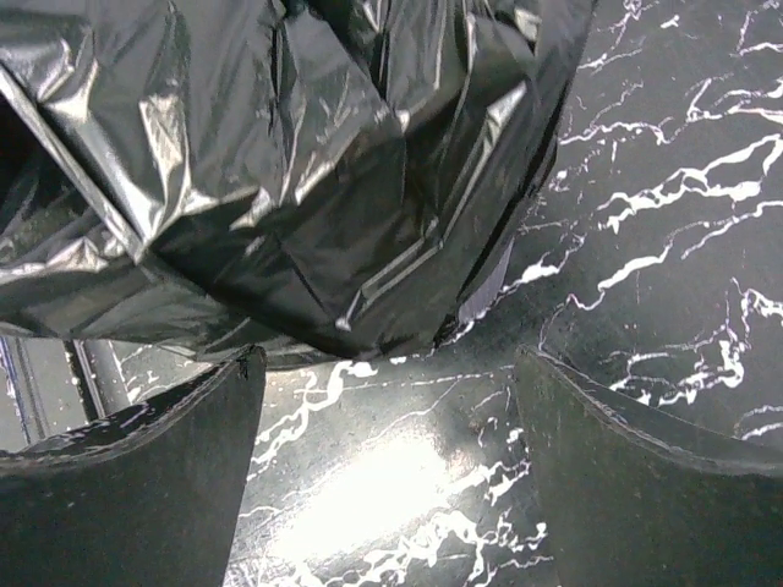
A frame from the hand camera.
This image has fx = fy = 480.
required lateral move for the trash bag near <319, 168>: left
